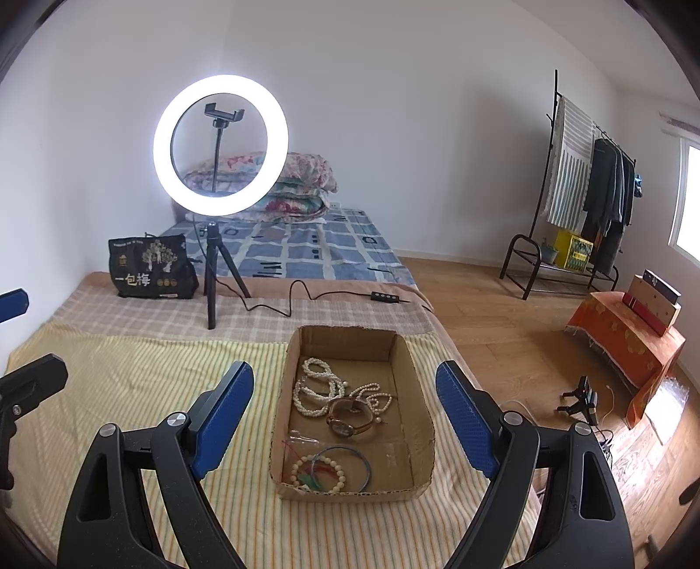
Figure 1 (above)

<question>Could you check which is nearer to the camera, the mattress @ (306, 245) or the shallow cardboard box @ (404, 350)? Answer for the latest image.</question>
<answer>The shallow cardboard box</answer>
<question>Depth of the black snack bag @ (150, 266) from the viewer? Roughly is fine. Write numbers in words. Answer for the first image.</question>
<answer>Fifty centimetres</answer>
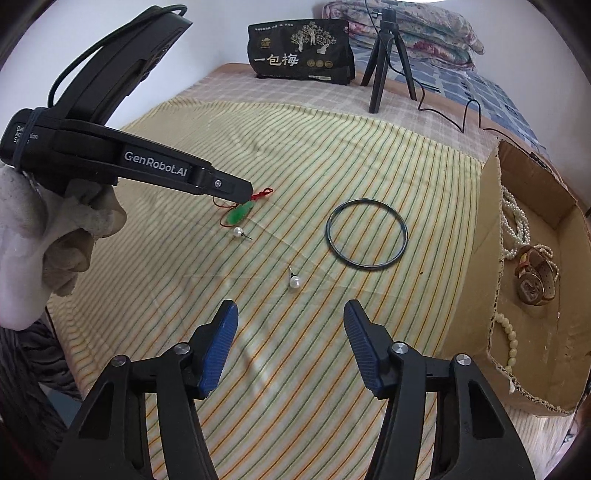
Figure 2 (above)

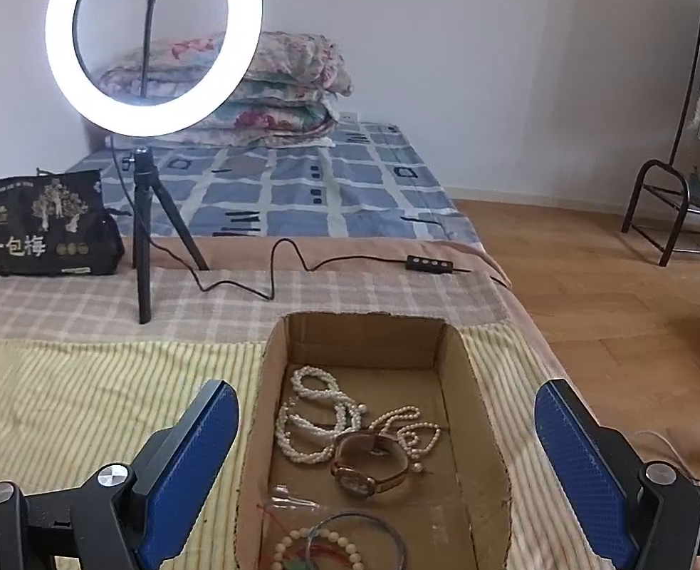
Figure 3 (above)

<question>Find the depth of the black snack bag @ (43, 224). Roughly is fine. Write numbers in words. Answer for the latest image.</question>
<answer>Fifty-one centimetres</answer>
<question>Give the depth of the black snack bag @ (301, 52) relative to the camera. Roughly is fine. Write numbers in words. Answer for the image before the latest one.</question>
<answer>Thirty-four centimetres</answer>
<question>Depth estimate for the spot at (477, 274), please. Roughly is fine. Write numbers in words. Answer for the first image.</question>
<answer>One hundred seventy-five centimetres</answer>
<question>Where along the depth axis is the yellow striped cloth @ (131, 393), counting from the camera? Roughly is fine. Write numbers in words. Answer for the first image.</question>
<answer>Thirty centimetres</answer>
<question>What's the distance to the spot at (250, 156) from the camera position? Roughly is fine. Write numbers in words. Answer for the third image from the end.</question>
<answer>One hundred five centimetres</answer>
